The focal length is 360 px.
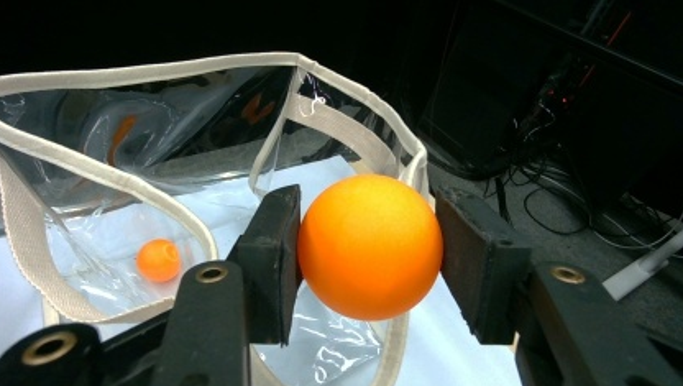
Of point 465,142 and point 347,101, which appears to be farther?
point 465,142

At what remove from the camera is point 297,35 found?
43.70 inches

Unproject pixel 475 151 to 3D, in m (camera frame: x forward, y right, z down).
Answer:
(1.577, 0.590, -0.181)

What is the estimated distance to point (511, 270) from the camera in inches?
2.84

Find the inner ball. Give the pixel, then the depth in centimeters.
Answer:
(160, 260), 31.7 centimeters

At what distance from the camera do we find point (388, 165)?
28.0 cm

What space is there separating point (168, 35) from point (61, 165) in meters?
0.81

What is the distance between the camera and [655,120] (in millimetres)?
1183

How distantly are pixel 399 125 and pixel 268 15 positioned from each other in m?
0.91

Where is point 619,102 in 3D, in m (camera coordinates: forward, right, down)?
(1.366, 1.067, -0.347)

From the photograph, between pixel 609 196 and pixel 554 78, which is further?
pixel 554 78

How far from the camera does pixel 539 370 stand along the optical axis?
0.07 metres

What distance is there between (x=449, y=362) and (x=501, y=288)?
29.3 centimetres

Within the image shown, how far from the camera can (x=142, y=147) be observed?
0.27 meters

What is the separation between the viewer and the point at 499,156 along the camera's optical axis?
161.7 cm

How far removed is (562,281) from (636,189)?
6.420 ft

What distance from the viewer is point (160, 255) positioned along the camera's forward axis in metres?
0.32

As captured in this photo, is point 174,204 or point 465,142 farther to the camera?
point 465,142
